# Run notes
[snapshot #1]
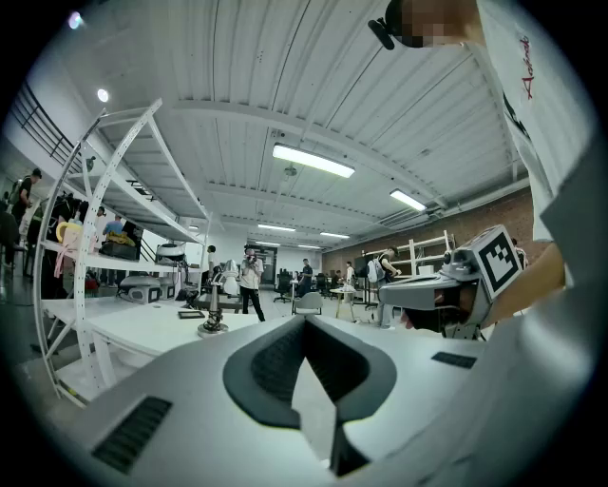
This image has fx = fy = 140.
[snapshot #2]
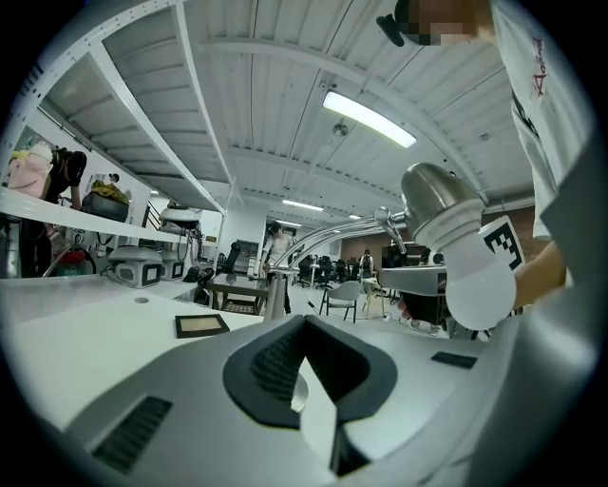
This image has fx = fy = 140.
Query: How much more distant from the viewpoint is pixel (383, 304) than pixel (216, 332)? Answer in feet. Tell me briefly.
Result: Around 9.6 feet, I think.
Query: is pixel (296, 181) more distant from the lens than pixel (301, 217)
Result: no
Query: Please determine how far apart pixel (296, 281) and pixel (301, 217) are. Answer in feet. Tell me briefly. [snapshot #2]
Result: ~7.0 feet
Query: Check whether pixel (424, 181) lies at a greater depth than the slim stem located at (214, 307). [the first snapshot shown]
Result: yes
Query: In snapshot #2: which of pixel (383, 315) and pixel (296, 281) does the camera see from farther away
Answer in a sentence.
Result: Pixel (296, 281) is further.
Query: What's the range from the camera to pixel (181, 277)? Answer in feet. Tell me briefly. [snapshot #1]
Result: Estimated at 4.2 feet.
